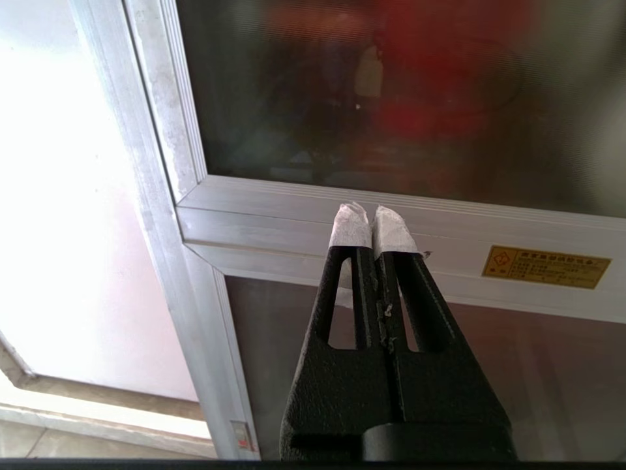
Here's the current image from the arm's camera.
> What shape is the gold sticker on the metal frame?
It's a rectangle.
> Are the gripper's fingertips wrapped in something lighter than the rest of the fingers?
Yes, the tips are covered in a whitish wrap.
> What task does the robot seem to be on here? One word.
Opening
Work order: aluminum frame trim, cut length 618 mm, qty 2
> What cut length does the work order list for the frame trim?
The work order lists a cut length of 618 mm.
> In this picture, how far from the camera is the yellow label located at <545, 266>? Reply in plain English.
Judging by eye, the yellow label located at <545, 266> is 0.313 metres from the camera.
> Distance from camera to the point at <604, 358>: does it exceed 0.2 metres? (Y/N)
Y
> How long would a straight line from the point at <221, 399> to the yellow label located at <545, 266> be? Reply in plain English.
distance from the point at <221, 399> to the yellow label located at <545, 266> is roughly 0.400 metres
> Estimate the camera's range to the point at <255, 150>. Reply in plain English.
The point at <255, 150> is at a depth of 0.307 metres.
